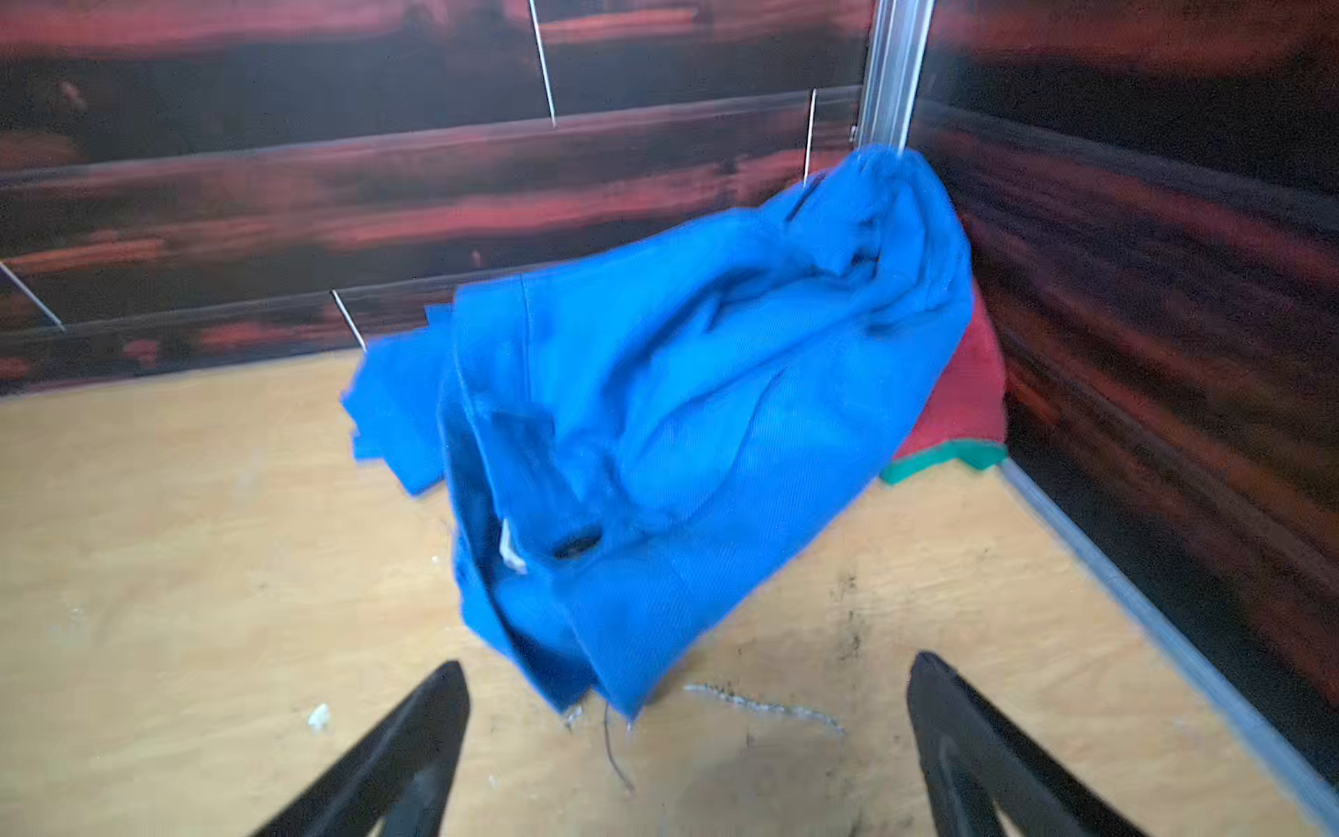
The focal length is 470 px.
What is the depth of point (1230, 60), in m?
0.18
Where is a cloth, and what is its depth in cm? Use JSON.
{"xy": [653, 405], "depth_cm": 24.7}
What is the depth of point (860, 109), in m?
0.37
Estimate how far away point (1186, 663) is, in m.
0.19
